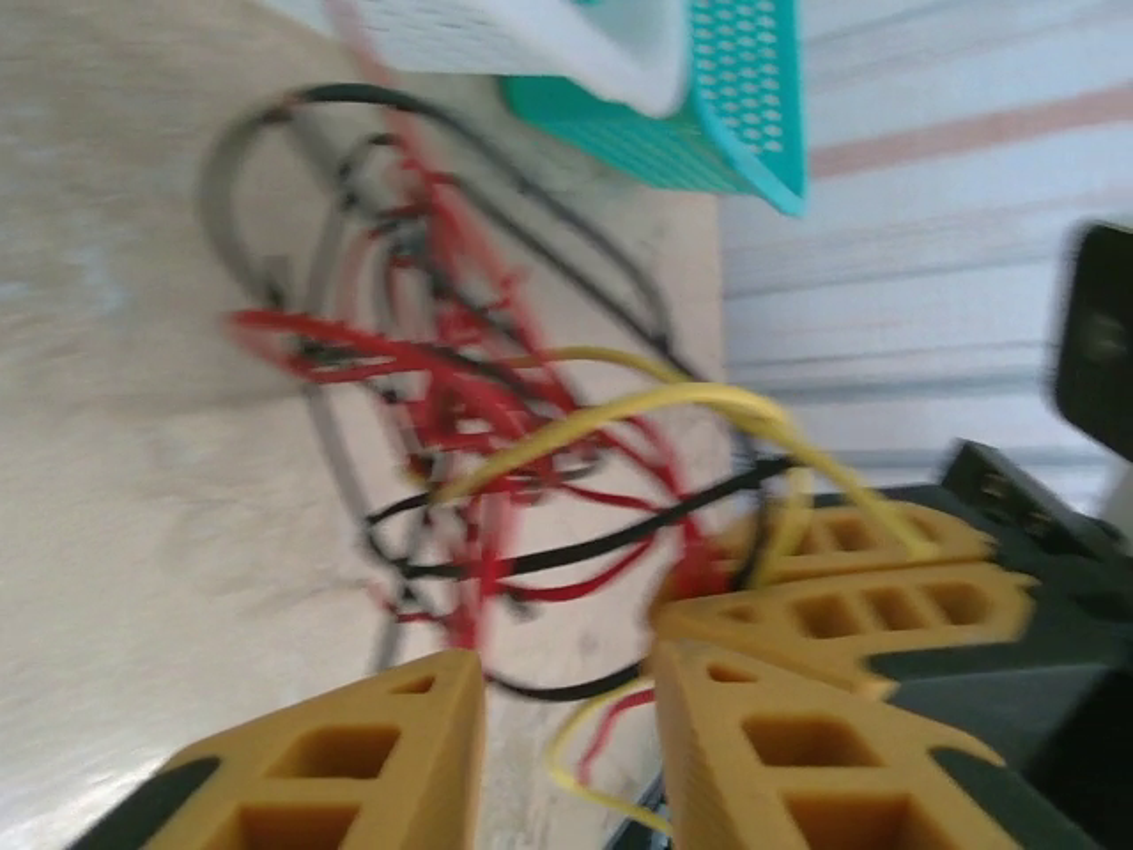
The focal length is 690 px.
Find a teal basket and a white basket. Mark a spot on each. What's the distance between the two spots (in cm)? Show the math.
Teal basket: at (733, 140), depth ≈ 31.0 cm
White basket: at (585, 34), depth ≈ 17.9 cm
Gap in the image plane ≈ 7.6 cm
Depth gap = 31.0 - 17.9 = 13.1 cm
Straight-line distance = √(gap in the image plane² + depth gap²) = √(7.6² + 13.1²) = 15.1 cm
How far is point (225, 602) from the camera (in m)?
0.20
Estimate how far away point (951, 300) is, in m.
0.64
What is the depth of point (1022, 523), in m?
0.15
